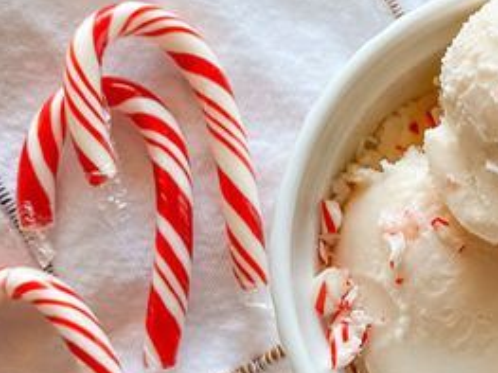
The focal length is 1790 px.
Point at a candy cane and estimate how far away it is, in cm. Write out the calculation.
Position in the image: (165, 199)
Edge pixels: (59, 93), (173, 362)
Size in the image = sqrt((173 - 59)^2 + (362 - 93)^2) = 292 px
Real size ≈ 6.1 cm
Distance = focal length * real size / size in the image = 1790 * 6.1 / 292 = 37.4 cm
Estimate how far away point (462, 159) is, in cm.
31.8
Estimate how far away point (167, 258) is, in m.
0.37
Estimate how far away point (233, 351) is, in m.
0.38
